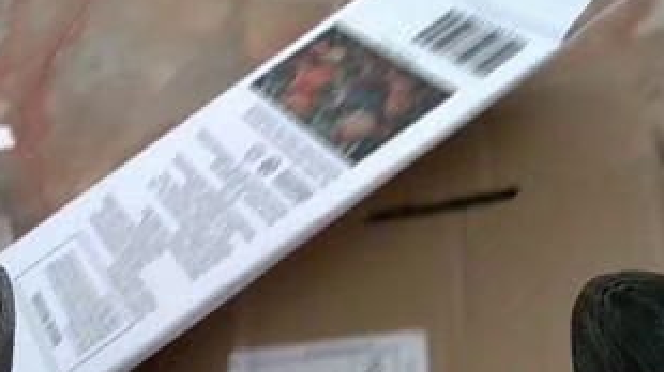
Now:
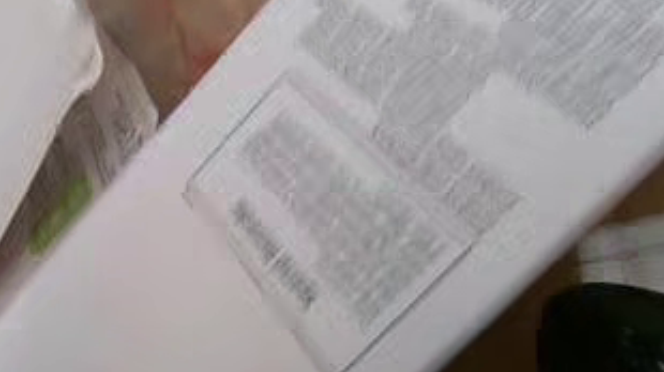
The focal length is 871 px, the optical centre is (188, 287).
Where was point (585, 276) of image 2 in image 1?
out of view
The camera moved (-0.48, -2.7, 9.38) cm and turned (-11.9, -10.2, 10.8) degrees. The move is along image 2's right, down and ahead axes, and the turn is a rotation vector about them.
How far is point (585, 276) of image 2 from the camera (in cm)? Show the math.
Match in image 1: out of view, so can't triangulate
Depth: about 11.3 cm
